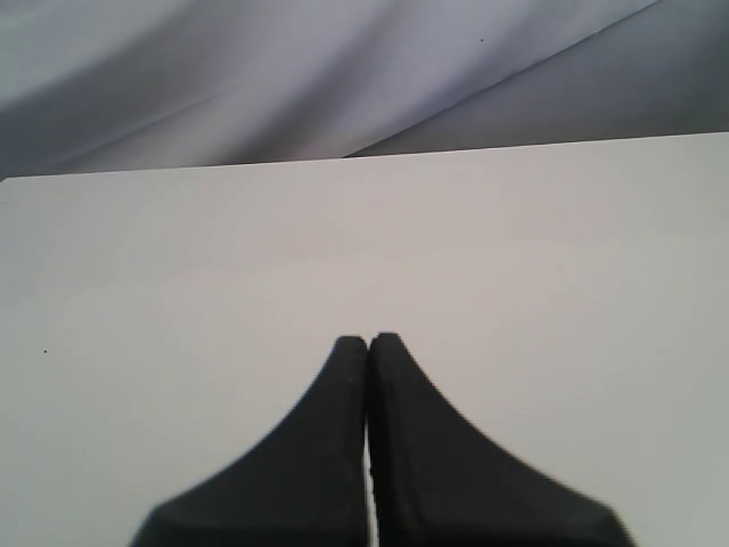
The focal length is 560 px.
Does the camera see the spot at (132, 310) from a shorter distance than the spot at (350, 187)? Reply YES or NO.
YES

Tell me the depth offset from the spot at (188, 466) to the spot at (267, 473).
-26.9 centimeters

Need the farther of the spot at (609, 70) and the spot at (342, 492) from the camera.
The spot at (609, 70)

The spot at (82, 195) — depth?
67.9 centimeters

